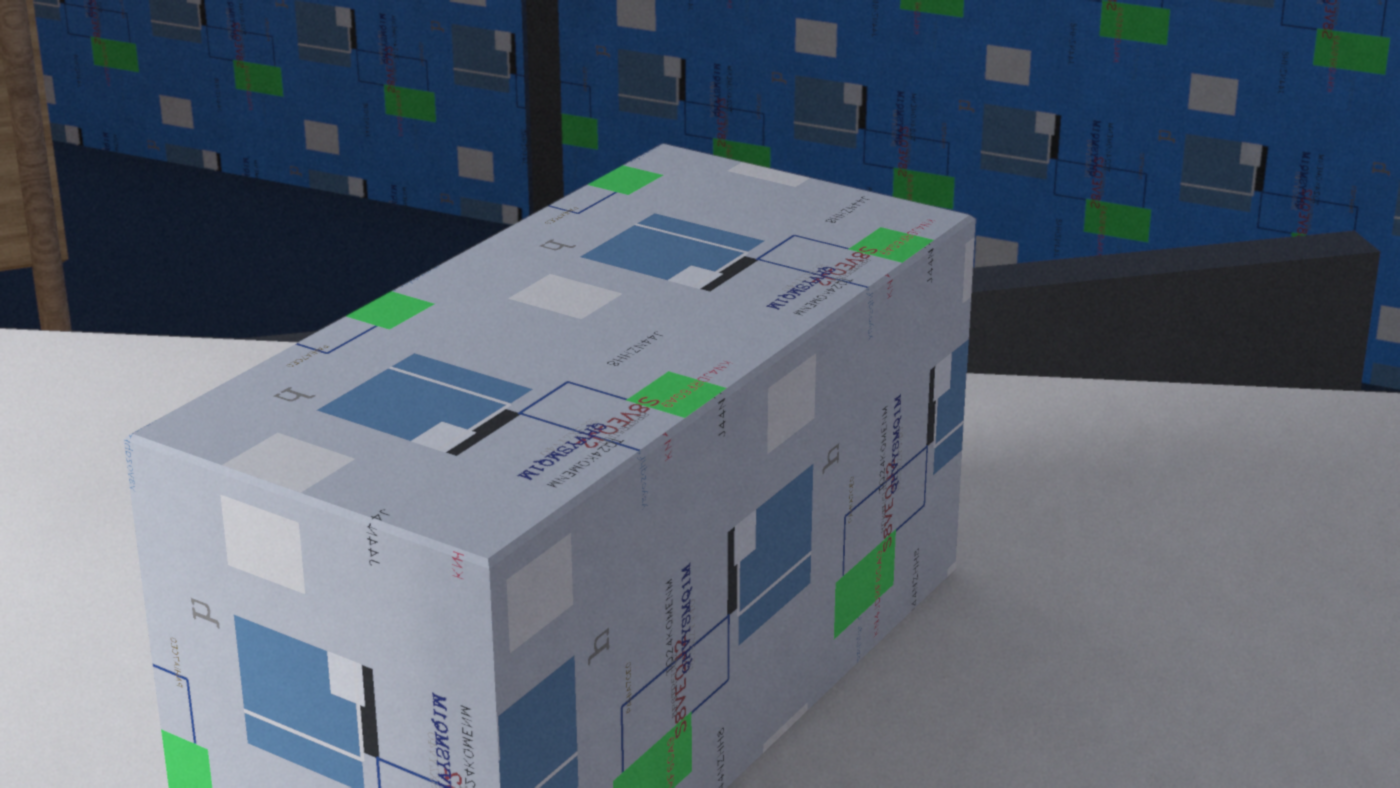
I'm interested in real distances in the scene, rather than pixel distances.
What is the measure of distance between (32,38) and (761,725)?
75.36 inches

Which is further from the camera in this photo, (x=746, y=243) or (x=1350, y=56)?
(x=1350, y=56)

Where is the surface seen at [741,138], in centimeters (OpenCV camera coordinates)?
(6.2, -38.0, 344.9)

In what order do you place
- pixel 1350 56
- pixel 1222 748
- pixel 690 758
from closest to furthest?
pixel 690 758 < pixel 1222 748 < pixel 1350 56

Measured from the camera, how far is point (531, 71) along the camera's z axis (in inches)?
121.79

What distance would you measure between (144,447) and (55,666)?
0.091 m

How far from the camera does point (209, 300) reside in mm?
3439

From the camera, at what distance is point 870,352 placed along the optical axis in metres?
0.363

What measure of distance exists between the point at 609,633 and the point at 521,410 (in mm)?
33

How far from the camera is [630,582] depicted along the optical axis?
31.7 cm

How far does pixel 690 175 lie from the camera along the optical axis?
0.400 metres

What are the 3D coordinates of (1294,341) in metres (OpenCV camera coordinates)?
(0.217, -0.019, 0.846)

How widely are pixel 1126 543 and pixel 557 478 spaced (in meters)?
0.156

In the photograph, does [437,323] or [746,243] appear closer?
[437,323]

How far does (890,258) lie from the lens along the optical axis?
1.209 feet

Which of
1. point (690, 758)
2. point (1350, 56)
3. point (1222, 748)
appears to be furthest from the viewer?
point (1350, 56)

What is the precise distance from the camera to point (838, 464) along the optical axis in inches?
14.31

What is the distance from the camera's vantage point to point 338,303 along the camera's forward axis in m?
3.429

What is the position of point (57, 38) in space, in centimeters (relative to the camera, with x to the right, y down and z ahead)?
(-109.0, -60.3, 393.2)

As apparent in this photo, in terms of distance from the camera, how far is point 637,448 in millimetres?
312

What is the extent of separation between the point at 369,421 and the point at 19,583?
0.410 feet

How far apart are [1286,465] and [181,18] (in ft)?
11.622

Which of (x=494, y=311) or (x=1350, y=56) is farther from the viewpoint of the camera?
(x=1350, y=56)
